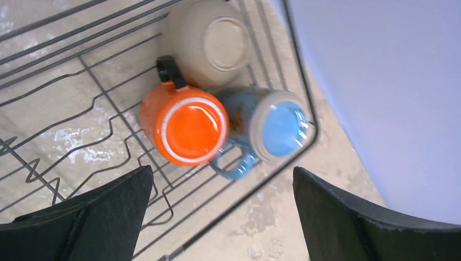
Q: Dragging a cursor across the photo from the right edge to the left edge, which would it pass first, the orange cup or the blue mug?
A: The blue mug
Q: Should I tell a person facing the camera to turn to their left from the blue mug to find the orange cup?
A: No
